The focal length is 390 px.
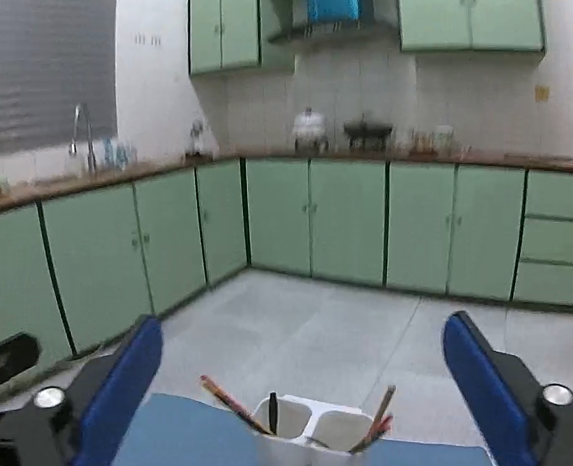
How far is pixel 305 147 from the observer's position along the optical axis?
95.63 inches

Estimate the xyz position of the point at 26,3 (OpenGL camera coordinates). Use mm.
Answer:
(-1417, 1186, -1435)

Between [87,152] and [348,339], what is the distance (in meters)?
1.724

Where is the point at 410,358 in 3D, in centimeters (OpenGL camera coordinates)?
(52.4, -54.4, -153.9)

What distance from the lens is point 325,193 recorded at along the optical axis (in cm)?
220.8

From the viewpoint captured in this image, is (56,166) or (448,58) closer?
(56,166)

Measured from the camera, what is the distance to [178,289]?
2.045 m

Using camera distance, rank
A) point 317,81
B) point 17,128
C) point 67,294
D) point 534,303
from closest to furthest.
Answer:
point 67,294 < point 17,128 < point 534,303 < point 317,81

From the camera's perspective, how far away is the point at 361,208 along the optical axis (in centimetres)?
212.0

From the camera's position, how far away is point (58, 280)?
141.4 cm

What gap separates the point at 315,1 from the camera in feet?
6.998

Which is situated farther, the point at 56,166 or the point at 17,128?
the point at 56,166

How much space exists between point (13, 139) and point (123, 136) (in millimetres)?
754

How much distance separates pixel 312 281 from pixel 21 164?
1.842 metres

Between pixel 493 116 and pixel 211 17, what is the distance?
200.9 cm

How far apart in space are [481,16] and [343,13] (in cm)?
86.0

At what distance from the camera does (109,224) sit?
161.8 centimetres

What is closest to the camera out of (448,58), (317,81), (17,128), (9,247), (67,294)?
(9,247)

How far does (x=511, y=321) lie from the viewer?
1.698m

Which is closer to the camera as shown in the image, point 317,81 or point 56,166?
point 56,166

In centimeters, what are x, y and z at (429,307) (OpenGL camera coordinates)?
(76.2, -40.8, -195.5)

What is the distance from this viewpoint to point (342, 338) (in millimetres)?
1754

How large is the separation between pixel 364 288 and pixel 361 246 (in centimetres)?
26.7
